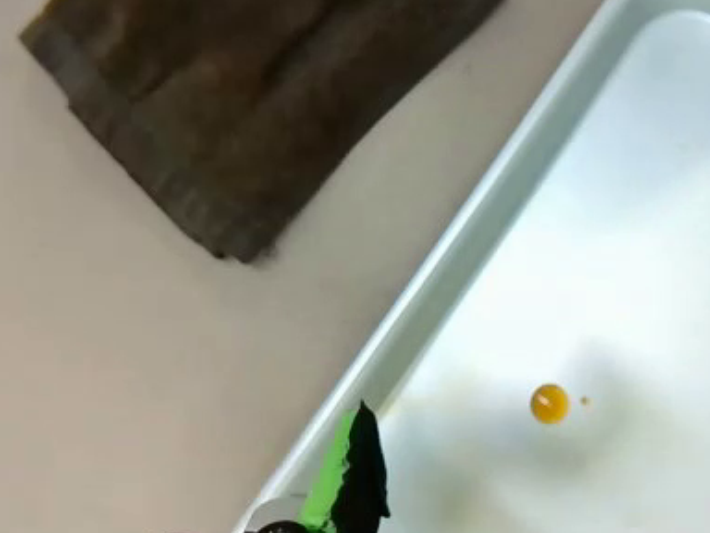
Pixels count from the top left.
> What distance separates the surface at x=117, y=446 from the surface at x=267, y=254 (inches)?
3.9 in.
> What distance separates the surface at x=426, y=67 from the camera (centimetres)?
25.2 cm.
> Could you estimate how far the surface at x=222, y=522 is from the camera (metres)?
0.248 m.
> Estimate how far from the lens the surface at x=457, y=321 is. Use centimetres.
24.3 cm.
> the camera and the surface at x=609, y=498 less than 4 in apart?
No.
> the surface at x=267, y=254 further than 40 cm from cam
No.
